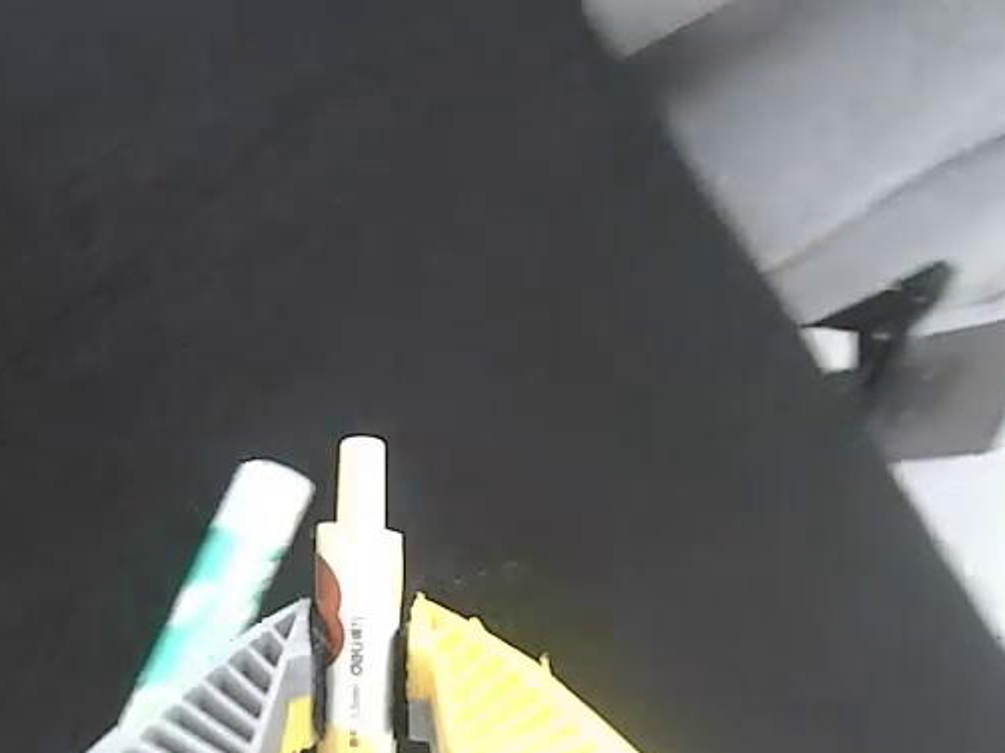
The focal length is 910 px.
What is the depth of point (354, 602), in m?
0.133
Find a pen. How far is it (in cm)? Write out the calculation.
Pixel: (360, 598)
Edge pixels: (324, 697), (392, 697)
Size in pixels = 392 - 324 = 68 px
Real size ~ 1.0 cm
Distance from the camera = focal length * real size / size in pixels = 910 * 1.0 / 68 = 13.4 cm
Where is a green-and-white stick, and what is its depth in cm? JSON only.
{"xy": [224, 570], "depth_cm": 25.9}
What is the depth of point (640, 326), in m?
0.360
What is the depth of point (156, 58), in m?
0.272
